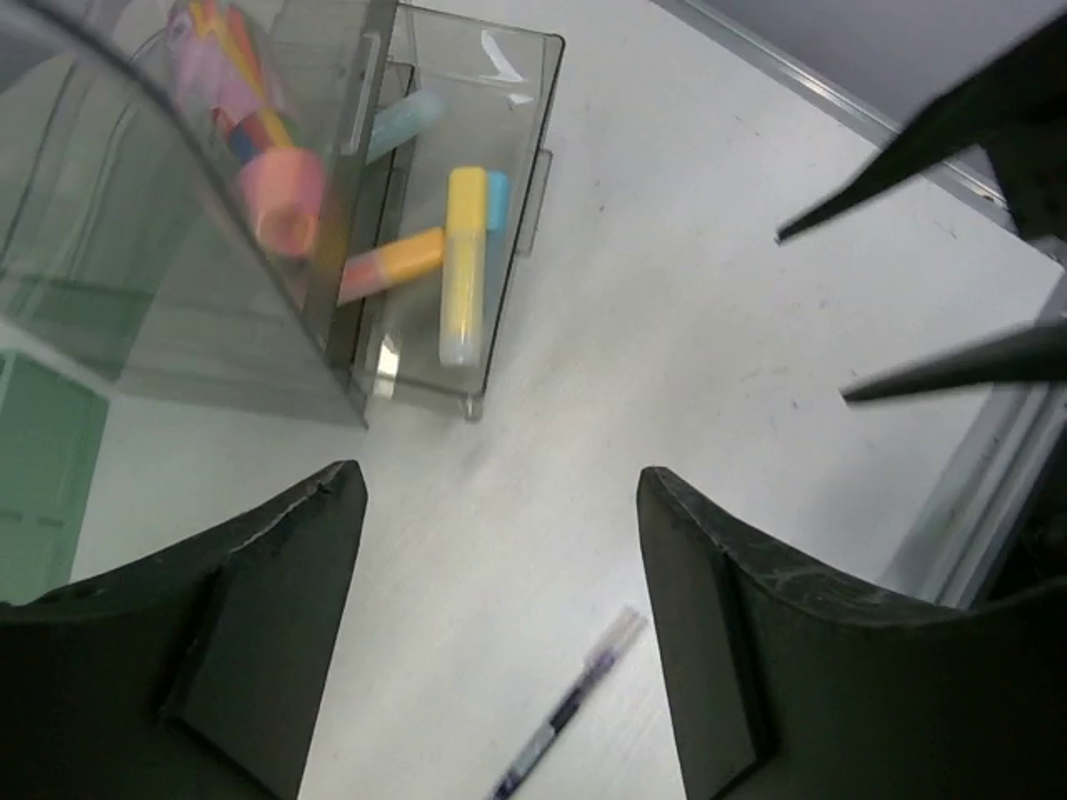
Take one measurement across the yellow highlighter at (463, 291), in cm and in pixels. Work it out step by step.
True span ~ 11.8 cm
Endpoints: (459, 366), (470, 166)
Span in the image = sqrt((470 - 459)**2 + (366 - 166)**2) = 200 px
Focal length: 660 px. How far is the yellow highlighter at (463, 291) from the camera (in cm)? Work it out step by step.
Distance = focal length * true span / span in the image = 660 * 11.8 / 200 = 38.9 cm
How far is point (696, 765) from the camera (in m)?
0.099
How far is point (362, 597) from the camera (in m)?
0.393
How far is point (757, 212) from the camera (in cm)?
48.9
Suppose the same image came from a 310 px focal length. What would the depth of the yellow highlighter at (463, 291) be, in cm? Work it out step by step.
Distance = focal length * true span / span in the image = 310 * 11.8 / 200 = 18.3 cm
